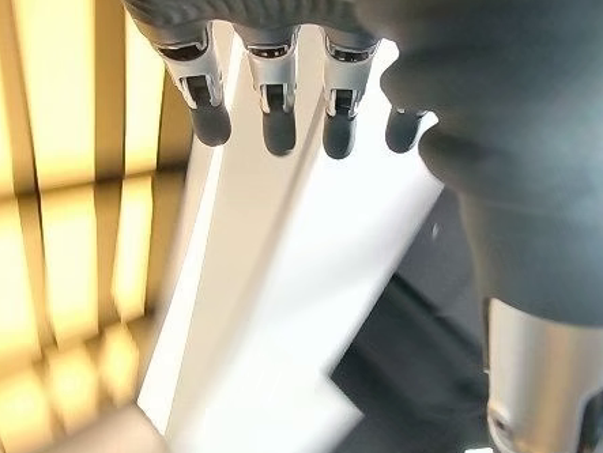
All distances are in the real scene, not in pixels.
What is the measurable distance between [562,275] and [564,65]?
35mm

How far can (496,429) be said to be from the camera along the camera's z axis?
0.332 ft

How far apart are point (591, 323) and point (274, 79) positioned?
0.417 feet

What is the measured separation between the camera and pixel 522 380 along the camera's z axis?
3.46 inches

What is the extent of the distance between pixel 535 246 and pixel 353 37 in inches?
3.23

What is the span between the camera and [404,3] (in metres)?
0.062

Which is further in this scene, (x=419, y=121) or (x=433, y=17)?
(x=419, y=121)

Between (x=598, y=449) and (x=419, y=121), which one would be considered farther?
(x=419, y=121)

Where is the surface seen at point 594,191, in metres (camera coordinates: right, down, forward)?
(0.043, -0.005, 0.063)

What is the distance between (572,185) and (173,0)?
88 millimetres

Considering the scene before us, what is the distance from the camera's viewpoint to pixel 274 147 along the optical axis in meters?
0.189

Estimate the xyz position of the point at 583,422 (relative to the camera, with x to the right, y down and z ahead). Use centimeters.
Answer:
(5.8, 4.0, 8.6)

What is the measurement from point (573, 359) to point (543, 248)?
0.082 feet

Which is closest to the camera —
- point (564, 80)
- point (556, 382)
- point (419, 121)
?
point (564, 80)

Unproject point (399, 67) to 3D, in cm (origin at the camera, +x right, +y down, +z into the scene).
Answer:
(1.6, -2.6, 6.9)

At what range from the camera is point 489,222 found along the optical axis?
7.5cm

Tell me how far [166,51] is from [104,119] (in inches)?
41.81

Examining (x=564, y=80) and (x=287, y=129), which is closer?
(x=564, y=80)

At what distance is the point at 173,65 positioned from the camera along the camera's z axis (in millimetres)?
133

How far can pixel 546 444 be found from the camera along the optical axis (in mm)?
93

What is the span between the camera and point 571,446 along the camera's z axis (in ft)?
0.297

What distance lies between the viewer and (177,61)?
12.9 centimetres

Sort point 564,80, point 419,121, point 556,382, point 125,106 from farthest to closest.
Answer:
point 125,106
point 419,121
point 556,382
point 564,80
